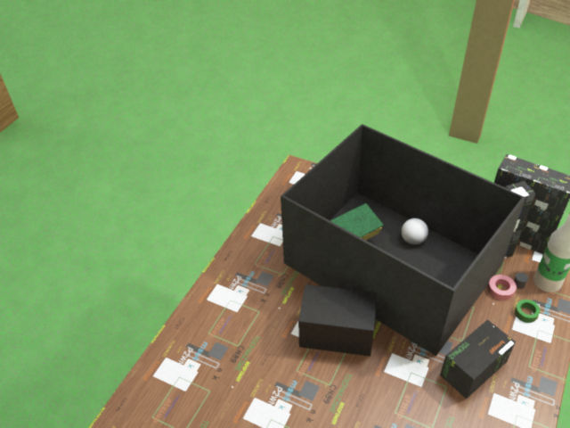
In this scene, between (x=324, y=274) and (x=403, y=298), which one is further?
(x=324, y=274)

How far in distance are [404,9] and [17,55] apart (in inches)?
96.24

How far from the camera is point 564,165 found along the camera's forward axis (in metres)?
2.944

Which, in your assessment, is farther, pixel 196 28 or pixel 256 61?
pixel 196 28

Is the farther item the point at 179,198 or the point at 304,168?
the point at 179,198

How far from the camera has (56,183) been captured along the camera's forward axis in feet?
9.730

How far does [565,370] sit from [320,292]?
51.1cm

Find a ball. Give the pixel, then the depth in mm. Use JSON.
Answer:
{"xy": [414, 231], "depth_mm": 1424}

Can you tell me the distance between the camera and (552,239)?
1282 millimetres

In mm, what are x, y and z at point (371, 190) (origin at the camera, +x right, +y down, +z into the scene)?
(217, -59, 1551)

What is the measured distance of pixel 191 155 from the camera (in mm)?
3076

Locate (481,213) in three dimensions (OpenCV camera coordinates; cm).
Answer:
(43.1, -0.1, 135.9)

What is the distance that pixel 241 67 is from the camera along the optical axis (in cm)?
360.6

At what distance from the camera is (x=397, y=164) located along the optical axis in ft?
4.715

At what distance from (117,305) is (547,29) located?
9.916 feet

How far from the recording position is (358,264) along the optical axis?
1247mm

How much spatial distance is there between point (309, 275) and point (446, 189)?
0.362 meters

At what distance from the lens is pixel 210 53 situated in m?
3.723
